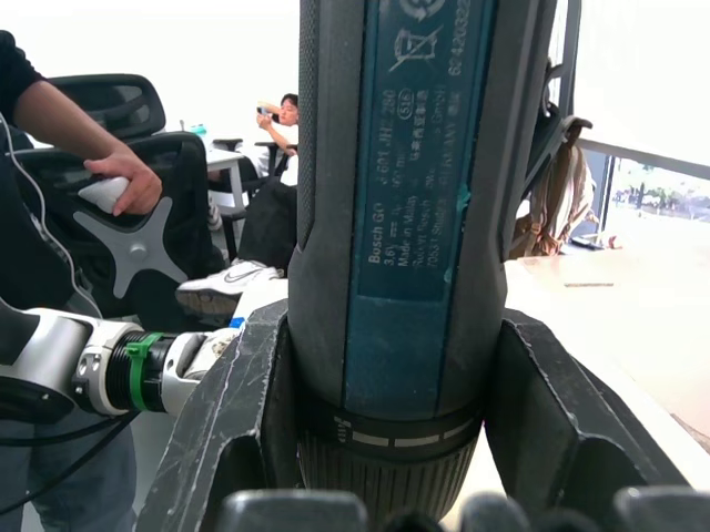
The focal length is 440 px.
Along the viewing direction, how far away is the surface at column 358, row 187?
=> 6.0 cm
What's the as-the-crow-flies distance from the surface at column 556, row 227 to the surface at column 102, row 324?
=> 119.3 cm
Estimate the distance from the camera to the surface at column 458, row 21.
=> 5.5 cm
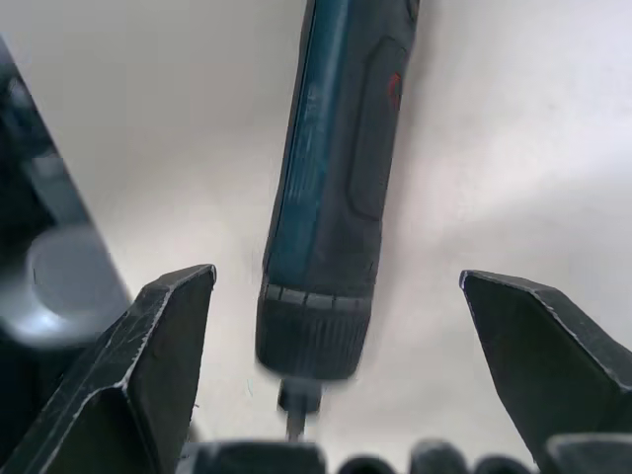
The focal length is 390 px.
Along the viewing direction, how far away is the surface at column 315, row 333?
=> 10.4 cm
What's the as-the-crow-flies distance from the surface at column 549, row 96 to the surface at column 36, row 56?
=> 20.6 cm
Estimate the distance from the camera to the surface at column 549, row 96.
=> 13.2 cm
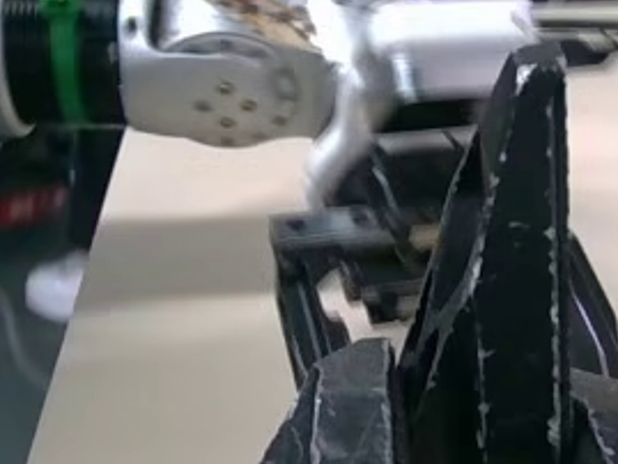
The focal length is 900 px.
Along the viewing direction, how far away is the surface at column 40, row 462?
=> 31.4 cm
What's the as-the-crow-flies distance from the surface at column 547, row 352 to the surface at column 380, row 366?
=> 1.8 cm
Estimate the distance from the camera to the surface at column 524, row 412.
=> 7.1 cm
